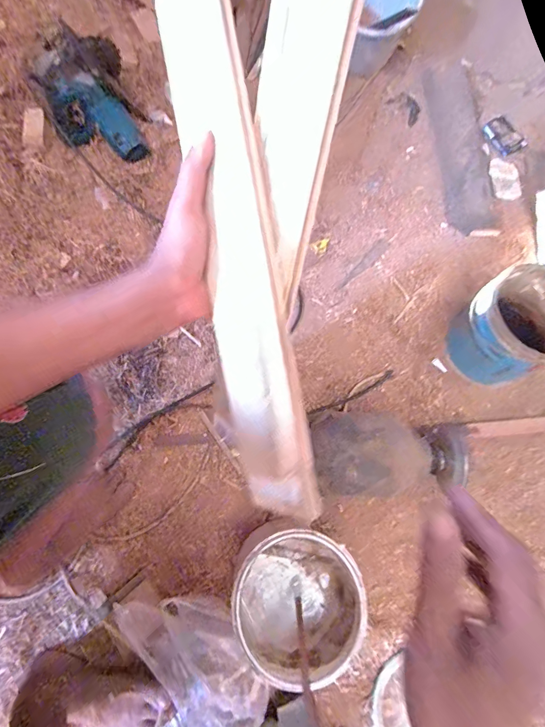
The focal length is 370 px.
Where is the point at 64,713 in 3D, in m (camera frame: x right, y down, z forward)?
(-0.297, 0.497, 0.524)

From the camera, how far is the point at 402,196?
3.192ft

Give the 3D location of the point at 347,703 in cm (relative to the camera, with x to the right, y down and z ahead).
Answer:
(12.6, 57.4, 62.4)

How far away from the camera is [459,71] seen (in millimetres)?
1143

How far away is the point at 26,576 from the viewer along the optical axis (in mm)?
648

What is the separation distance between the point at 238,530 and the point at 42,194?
914 millimetres

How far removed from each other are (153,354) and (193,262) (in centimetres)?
54.1

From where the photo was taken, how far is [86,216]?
88.4 cm

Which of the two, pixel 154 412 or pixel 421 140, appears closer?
pixel 154 412

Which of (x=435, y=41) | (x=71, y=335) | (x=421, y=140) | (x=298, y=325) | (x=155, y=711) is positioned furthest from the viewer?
(x=435, y=41)

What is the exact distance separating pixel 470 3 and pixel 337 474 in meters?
1.591

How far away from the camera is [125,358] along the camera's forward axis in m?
0.780

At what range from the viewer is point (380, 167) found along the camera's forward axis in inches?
39.50

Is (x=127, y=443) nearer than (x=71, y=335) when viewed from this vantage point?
No

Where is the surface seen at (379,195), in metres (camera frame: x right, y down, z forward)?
(0.283, -0.444, 0.967)

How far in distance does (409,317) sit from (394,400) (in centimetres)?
19.7

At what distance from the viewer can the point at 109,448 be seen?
28.37 inches

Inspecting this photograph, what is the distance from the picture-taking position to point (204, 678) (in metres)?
0.590

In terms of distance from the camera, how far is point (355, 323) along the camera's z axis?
839 millimetres

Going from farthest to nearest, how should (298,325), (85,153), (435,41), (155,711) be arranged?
(435,41)
(85,153)
(298,325)
(155,711)

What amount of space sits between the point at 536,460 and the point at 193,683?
2.469 feet

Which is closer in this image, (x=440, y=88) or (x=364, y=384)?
(x=364, y=384)

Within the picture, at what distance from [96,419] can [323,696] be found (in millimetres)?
645
